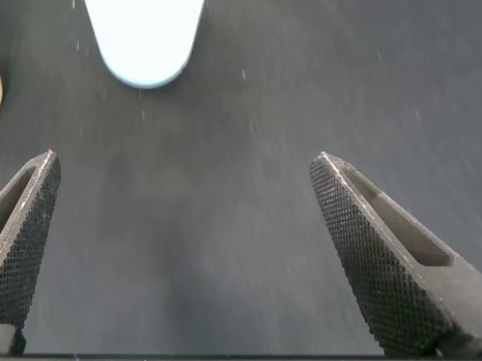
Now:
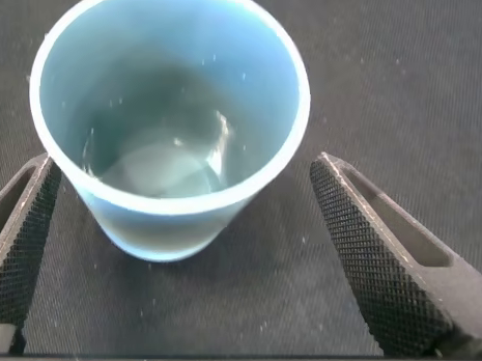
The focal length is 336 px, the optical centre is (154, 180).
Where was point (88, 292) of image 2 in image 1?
[98, 111]
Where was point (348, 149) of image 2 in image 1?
[280, 13]
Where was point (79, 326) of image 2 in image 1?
[94, 131]
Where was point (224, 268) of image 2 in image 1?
[188, 94]
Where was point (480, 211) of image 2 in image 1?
[363, 54]
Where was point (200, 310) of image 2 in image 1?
[171, 119]
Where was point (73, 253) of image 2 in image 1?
[86, 87]
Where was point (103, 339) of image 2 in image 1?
[110, 138]
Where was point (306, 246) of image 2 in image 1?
[243, 79]
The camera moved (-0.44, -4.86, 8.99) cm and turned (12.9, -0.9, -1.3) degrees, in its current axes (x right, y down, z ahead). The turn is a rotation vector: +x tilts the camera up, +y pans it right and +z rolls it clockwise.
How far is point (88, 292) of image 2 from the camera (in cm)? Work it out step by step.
In image 1: (98, 111)
Lens distortion: small
Without the rotation = (98, 111) rotated by (-12.9, 0.9, 1.3) degrees = (105, 187)
Disparity in y = 187 - 292 = -105 px
Pixels from centre = 187 - 180 = 7 px
Depth = (focal length * move down - pixels from centre * move ahead) / disparity = (336 * (-4.86) - 7 * 8.99) / (-105) = (-1632.96 - 62.93) / (-105) = -1695.89 / (-105) = 16.2 cm
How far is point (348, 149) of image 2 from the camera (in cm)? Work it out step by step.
In image 1: (280, 13)
Lens distortion: small
Without the rotation = (280, 13) rotated by (-12.9, 0.9, 1.3) degrees = (279, 101)
Disparity in x = 279 - 348 = -69 px
Pixels from centre = 279 - 154 = 125 px
Depth = (focal length * move right - pixels from centre * move ahead) / disparity = (336 * (-0.44) - 125 * 8.99) / (-69) = (-147.84 - 1123.75) / (-69) = -1271.59 / (-69) = 18.4 cm
